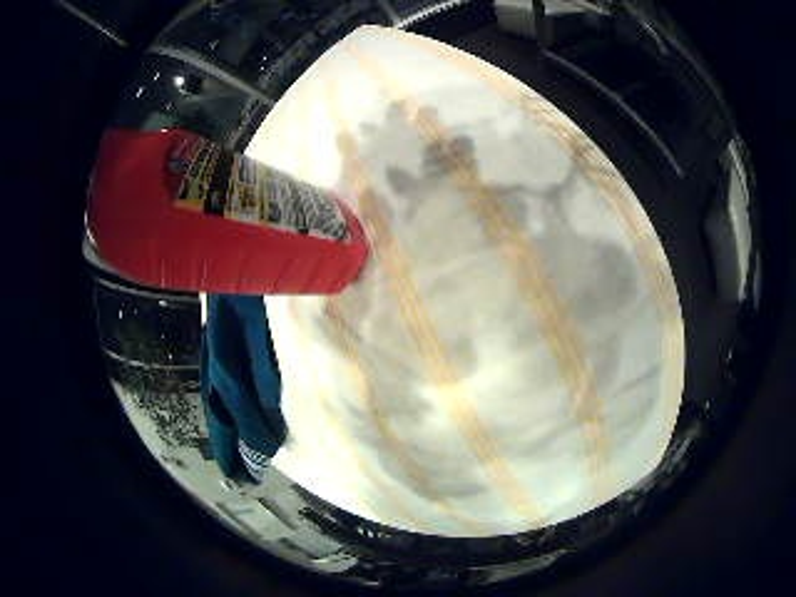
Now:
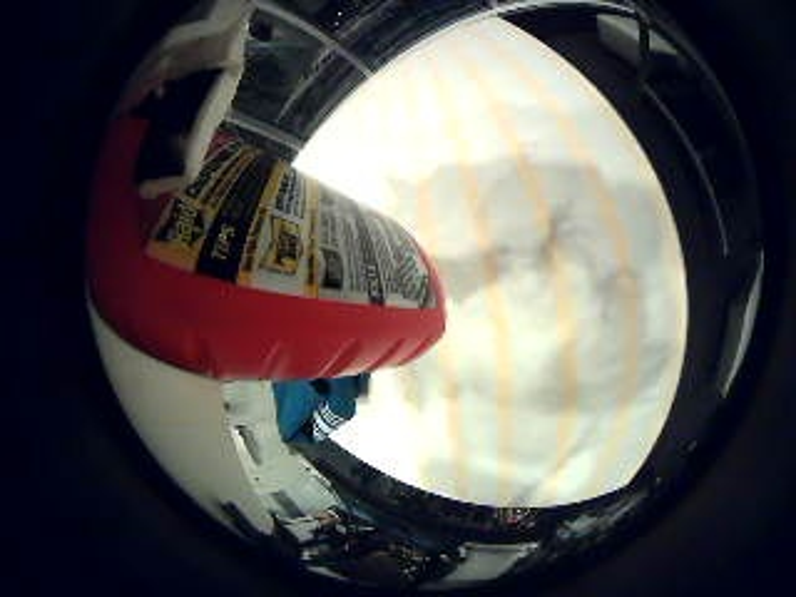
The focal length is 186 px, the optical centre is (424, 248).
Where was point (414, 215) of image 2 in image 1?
hidden
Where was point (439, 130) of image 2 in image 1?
[293, 140]
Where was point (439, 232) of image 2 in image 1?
hidden
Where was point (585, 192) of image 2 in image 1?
[404, 129]
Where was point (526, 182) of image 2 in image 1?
[345, 151]
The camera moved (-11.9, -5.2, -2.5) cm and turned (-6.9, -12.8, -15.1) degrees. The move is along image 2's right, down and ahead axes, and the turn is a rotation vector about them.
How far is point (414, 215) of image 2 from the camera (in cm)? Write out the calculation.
Match in image 1: hidden, so can't triangulate
Depth ~ 25.3 cm
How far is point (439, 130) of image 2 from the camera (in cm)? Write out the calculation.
Match in image 1: (293, 140)
Lens distortion: too large to triangulate
Depth ~ 25.6 cm
